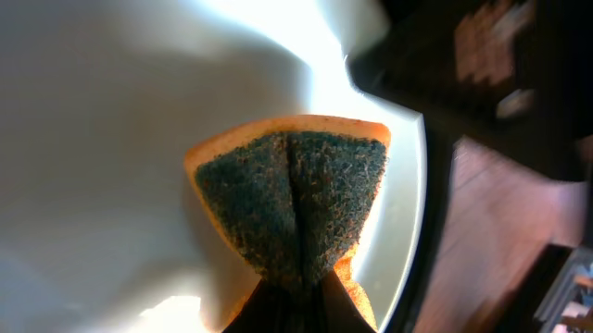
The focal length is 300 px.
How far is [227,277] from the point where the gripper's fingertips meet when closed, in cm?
3.0

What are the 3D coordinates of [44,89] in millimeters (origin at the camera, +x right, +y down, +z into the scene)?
(-65, -20, 76)

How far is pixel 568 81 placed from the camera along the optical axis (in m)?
0.067

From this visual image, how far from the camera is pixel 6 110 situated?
0.073m

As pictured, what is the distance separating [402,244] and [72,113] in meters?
0.151

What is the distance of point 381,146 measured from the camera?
0.075m

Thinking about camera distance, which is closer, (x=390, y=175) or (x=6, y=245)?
(x=6, y=245)

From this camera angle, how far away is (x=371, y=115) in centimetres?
14.2

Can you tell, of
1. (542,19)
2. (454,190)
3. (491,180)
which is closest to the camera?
(542,19)

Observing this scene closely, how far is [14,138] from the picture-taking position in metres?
0.074

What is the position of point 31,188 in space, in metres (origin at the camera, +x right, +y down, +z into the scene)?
(-0.069, 0.006, 0.077)

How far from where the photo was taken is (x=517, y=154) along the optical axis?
0.271 feet

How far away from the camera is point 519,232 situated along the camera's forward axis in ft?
0.897

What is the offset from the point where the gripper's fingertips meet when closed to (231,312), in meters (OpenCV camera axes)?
(-0.025, 0.022, 0.019)

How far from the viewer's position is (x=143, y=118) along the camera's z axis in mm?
90

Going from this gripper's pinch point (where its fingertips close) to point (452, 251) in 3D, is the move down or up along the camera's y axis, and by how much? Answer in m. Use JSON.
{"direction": "down", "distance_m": 0.025}

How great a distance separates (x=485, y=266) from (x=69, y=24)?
292 mm

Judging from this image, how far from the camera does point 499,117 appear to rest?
0.275ft

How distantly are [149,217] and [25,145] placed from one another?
3.6cm

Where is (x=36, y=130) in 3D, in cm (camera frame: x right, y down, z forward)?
(-6.7, -0.9, 7.6)

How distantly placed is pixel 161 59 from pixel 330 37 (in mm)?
67

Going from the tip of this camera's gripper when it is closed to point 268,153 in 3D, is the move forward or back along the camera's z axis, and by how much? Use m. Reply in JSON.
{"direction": "back", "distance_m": 0.024}

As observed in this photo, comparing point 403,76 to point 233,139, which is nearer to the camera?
point 233,139

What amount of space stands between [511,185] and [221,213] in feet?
0.874

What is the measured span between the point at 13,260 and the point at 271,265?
6.8 centimetres

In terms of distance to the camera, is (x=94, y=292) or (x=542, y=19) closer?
(x=542, y=19)

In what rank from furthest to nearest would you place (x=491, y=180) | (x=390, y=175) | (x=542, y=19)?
(x=491, y=180) > (x=390, y=175) > (x=542, y=19)
